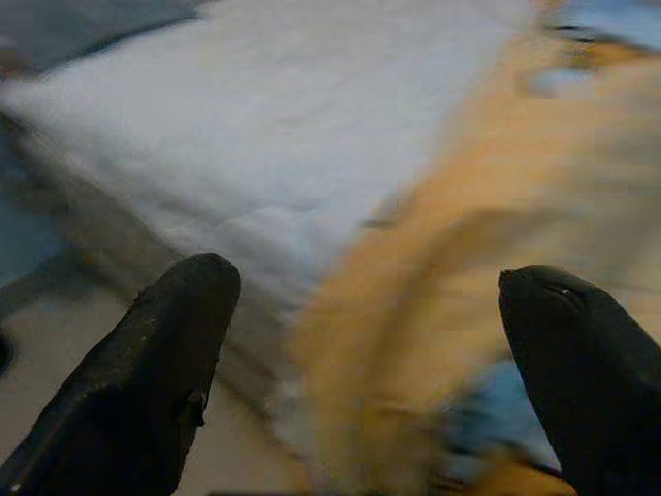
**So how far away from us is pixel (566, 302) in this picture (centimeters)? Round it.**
Approx. 8 centimeters

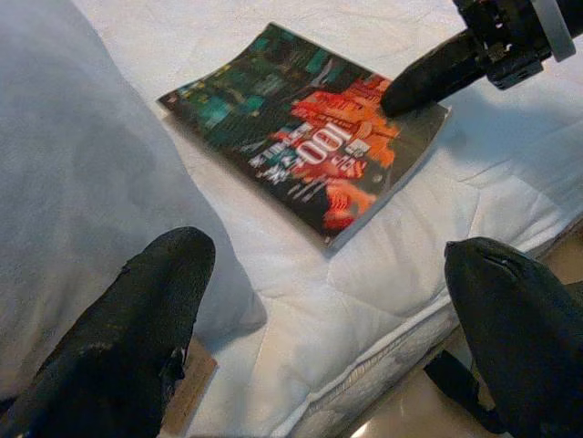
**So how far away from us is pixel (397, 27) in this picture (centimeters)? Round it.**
Approx. 41 centimeters

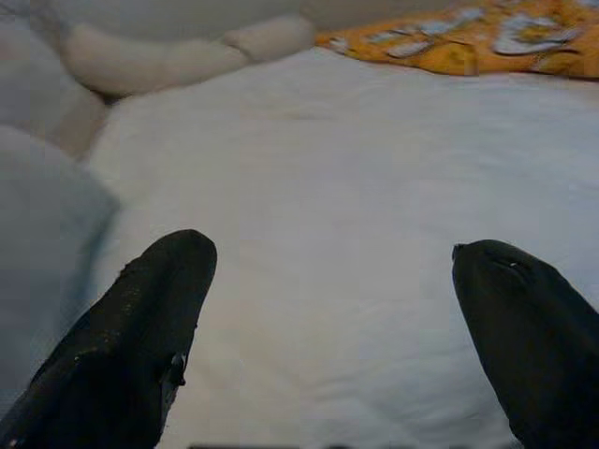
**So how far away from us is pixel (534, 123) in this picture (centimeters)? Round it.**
Approx. 57 centimeters

